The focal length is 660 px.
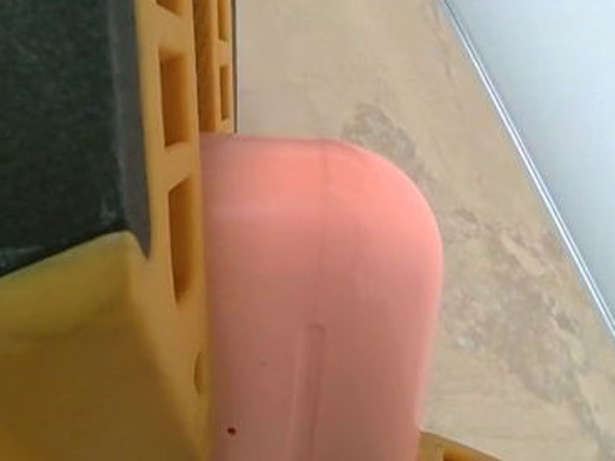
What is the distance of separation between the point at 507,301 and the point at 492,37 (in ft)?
0.989

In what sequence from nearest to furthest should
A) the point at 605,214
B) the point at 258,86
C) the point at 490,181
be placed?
the point at 258,86 → the point at 490,181 → the point at 605,214

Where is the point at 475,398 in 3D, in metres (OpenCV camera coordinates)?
(0.107, 0.108, 0.440)

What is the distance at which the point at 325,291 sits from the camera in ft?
0.221

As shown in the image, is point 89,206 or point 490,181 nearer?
point 89,206

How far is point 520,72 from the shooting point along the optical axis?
65.9cm

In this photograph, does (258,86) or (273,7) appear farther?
(273,7)

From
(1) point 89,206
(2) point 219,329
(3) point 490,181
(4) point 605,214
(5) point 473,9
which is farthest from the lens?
(5) point 473,9

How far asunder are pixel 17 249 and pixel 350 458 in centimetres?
4.7

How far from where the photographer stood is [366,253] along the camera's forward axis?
68mm

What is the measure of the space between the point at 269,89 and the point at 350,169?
1.205 ft

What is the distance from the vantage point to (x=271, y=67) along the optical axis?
43.5cm

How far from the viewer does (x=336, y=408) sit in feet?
0.235

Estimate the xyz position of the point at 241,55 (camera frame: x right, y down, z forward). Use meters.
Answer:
(-0.043, -0.113, 0.423)

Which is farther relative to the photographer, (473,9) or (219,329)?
(473,9)

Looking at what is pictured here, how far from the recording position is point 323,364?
2.75 inches

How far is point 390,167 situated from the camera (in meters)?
0.075

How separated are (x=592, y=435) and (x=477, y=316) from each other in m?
0.128

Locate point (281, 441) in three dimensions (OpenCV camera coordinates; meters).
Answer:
(-0.003, 0.023, 0.072)

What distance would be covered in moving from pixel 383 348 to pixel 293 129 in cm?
36.6

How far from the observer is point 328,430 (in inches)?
2.84

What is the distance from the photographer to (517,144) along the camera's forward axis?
1.917ft

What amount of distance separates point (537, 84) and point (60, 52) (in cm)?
66.6
